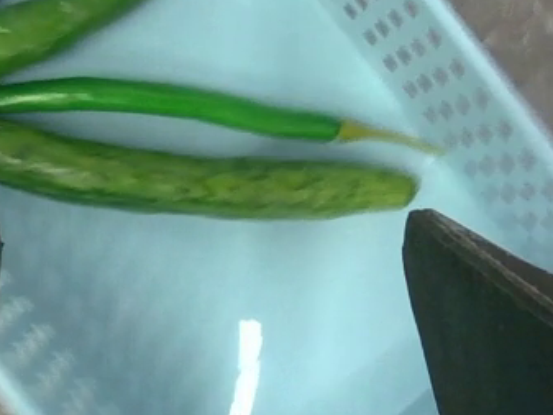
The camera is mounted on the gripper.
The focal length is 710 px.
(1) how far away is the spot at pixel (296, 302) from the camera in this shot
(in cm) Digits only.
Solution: 34
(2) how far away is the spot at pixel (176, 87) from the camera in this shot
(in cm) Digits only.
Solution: 32
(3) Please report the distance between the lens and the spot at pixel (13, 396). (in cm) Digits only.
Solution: 24
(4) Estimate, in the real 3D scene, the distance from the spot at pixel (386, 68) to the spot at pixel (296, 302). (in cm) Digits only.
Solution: 12
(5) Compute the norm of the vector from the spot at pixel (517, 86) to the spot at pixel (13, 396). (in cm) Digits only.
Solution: 27
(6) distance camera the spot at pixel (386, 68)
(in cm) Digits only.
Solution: 33
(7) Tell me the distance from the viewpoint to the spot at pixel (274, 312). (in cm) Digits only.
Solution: 34
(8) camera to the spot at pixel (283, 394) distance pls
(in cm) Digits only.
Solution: 34
